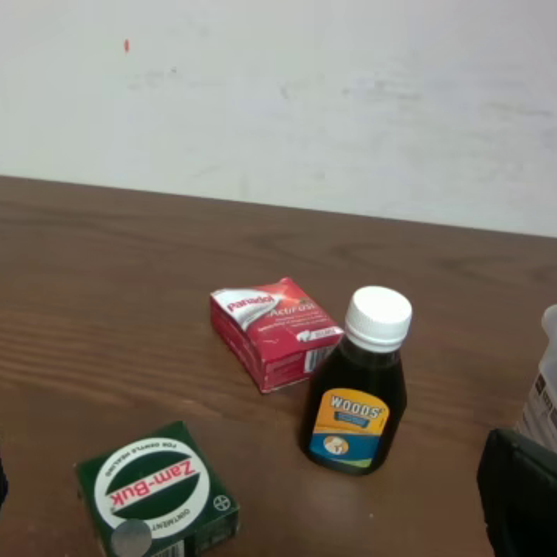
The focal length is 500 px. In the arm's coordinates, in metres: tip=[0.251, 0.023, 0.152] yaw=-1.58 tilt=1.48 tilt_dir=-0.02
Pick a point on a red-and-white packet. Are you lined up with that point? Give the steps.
Red-and-white packet: pixel (276, 327)
Going straight down, the gripper lands: below the image
Gap right in the image ≈ 0.043 m
Gap up in the image ≈ 0.217 m
Image right, in the arm's axes = (cos(yaw), sin(yaw)) = (cos(-1.58), sin(-1.58)) = (-0.009, -1.000)
Image up, in the arm's axes = (-sin(yaw), cos(yaw)) = (1.000, -0.009)
Move = gap right × image right + gap up × image up = 0.043 × (-0.009, -1.000) + 0.217 × (1.000, -0.009) = (0.217, -0.045) m
Target = tip + move = (0.251, 0.023) + (0.217, -0.045) = (0.468, -0.022) m
Distance to move = √(0.217² + (-0.045)²) = 0.222 m
Lined up (within 0.02 m)? 0.222 ≥ 0.02, so no
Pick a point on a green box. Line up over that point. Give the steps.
Green box: pixel (161, 505)
Going straight down, the gripper lands: below the image
Gap right in the image ≈ -0.020 m
Gap up in the image ≈ 0.084 m
Image right, in the arm's axes = (cos(yaw), sin(yaw)) = (cos(-1.58), sin(-1.58)) = (-0.009, -1.000)
Image up, in the arm's axes = (-sin(yaw), cos(yaw)) = (1.000, -0.009)
Move = gap right × image right + gap up × image up = -0.020 × (-0.009, -1.000) + 0.084 × (1.000, -0.009) = (0.084, 0.019) m
Target = tip + move = (0.251, 0.023) + (0.084, 0.019) = (0.335, 0.042) m
Distance to move = √(0.084² + 0.019²) = 0.086 m
Lined up already (within 0.02 m)? 0.086 ≥ 0.02, so no
